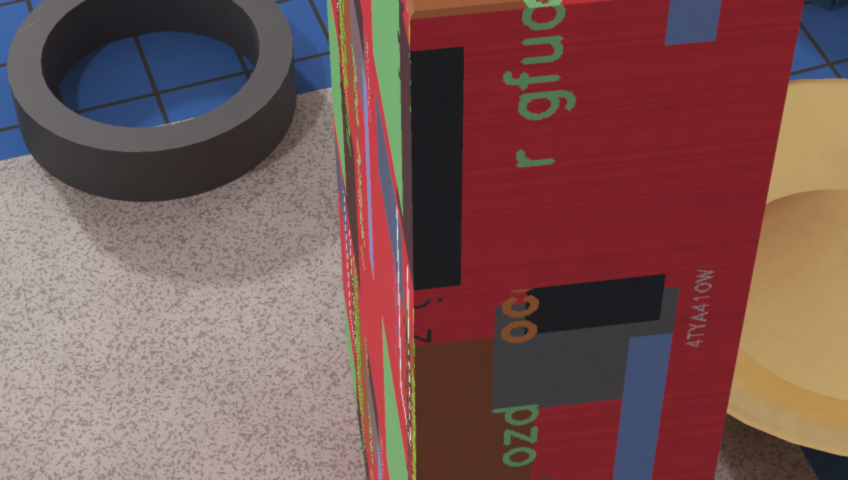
Checking the point at (x=108, y=22) against the point at (x=395, y=406), the one with less depth is the point at (x=395, y=406).
The camera is separated from the point at (x=421, y=387) by 33.4cm.
Measured from the camera, the point at (x=245, y=122) is 63.0cm away.
The point at (x=245, y=122) lies at a distance from the point at (x=246, y=437) of about 11.6cm.
